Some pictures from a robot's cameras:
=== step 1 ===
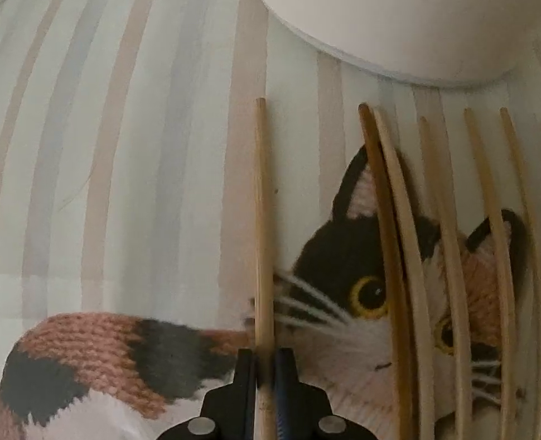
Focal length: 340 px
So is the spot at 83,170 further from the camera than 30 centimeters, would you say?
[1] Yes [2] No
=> [2]
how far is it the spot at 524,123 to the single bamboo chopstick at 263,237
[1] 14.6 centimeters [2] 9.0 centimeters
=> [1]
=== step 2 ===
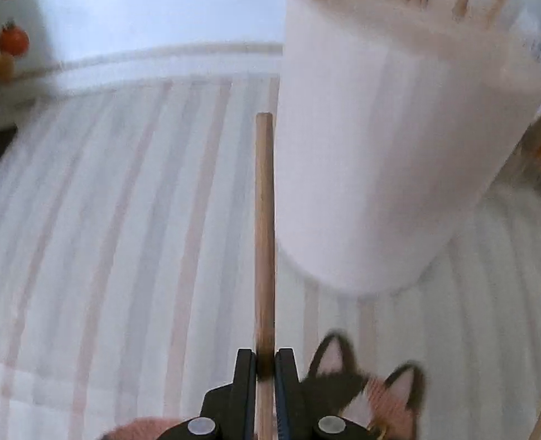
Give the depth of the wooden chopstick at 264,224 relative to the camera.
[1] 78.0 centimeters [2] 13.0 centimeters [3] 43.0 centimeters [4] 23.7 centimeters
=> [2]
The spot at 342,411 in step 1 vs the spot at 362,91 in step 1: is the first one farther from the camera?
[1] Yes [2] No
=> [2]
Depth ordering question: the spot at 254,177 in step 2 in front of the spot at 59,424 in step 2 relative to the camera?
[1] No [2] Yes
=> [1]
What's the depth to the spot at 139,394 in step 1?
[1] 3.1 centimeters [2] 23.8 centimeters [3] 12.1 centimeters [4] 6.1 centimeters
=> [3]
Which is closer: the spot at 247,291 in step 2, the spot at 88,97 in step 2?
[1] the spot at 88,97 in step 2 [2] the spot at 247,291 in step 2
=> [2]
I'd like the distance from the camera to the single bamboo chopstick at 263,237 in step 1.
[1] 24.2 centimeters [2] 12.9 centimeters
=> [2]
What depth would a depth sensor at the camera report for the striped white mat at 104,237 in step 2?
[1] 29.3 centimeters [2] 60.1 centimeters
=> [1]
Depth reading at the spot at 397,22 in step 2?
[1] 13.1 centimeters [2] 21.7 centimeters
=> [1]
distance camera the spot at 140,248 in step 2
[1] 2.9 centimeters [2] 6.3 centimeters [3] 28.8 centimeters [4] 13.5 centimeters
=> [3]
